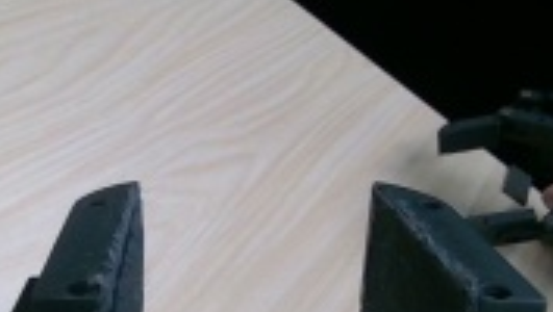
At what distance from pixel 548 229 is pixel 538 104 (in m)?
0.112

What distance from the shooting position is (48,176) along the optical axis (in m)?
0.339

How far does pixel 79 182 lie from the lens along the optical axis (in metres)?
0.347

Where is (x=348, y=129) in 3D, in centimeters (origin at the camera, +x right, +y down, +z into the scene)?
(5.1, -1.9, 51.4)

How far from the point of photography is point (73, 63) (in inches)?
16.31

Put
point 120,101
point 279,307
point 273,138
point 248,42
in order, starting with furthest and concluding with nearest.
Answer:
point 248,42 > point 273,138 > point 120,101 > point 279,307

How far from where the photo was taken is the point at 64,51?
0.418 meters

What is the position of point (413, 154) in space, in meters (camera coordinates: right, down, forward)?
(0.103, 0.000, 0.534)

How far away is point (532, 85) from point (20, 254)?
511 millimetres

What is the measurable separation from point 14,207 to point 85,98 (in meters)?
0.102

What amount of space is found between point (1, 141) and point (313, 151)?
0.214 meters

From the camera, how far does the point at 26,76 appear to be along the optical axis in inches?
15.11

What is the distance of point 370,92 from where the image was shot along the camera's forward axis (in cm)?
57.1

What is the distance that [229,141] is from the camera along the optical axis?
1.427 feet

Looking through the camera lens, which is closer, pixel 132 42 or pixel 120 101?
pixel 120 101

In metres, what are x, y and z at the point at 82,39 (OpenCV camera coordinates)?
(-0.128, -0.077, 0.436)

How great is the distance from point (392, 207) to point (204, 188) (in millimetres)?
301

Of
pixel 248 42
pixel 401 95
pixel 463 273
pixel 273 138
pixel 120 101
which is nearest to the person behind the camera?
pixel 463 273

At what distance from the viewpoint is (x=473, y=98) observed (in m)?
0.685

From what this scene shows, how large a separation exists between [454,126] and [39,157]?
0.282 metres

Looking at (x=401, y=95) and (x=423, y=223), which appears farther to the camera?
(x=401, y=95)

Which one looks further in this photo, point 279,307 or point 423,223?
point 279,307

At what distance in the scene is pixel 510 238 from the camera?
1.391 ft
